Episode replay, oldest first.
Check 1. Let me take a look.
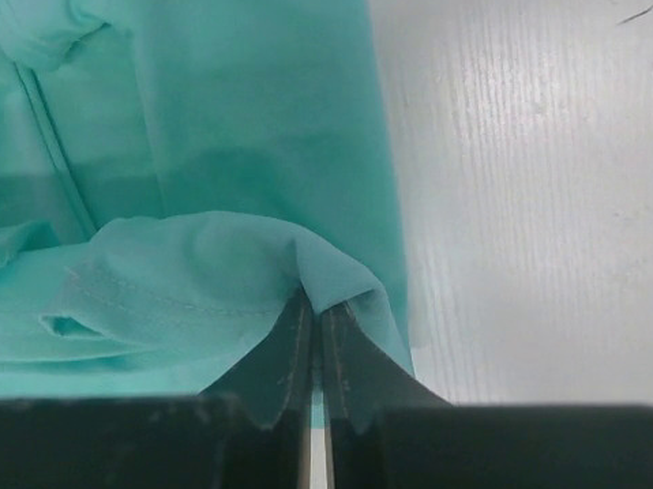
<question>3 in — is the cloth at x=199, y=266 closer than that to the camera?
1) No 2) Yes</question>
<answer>1) No</answer>
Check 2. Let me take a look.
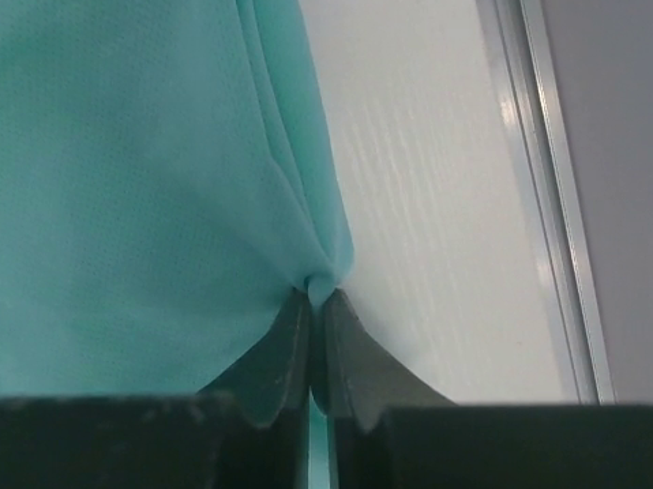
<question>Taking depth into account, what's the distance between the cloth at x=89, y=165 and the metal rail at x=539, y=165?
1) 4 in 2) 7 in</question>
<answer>2) 7 in</answer>
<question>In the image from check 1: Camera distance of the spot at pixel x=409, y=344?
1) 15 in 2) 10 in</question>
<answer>2) 10 in</answer>
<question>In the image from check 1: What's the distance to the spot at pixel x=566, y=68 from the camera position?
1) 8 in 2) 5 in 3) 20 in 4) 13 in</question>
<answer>1) 8 in</answer>
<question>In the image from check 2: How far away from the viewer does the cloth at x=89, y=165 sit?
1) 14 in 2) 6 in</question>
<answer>2) 6 in</answer>
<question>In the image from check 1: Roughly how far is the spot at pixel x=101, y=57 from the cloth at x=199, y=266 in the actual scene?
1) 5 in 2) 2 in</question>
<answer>1) 5 in</answer>
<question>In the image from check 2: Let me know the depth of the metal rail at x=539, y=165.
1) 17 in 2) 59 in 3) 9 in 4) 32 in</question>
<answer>3) 9 in</answer>
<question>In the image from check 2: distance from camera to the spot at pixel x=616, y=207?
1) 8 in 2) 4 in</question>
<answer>1) 8 in</answer>
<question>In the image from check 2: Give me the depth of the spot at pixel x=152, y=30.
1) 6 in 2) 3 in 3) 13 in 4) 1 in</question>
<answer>1) 6 in</answer>
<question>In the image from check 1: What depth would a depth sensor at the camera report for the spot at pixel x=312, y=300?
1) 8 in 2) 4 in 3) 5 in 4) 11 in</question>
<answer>3) 5 in</answer>
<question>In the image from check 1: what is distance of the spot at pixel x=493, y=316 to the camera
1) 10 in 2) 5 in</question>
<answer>1) 10 in</answer>
